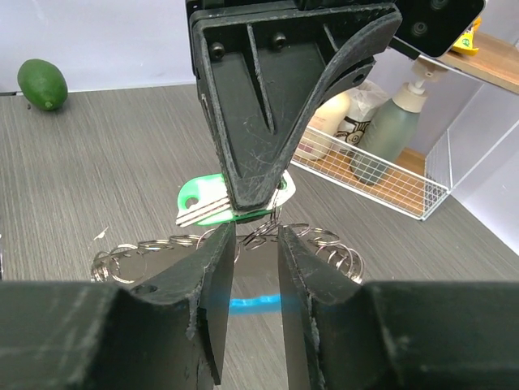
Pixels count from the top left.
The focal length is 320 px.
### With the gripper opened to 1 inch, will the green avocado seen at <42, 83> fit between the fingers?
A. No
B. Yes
A.

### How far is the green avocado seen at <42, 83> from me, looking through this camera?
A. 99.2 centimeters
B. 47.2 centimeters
B.

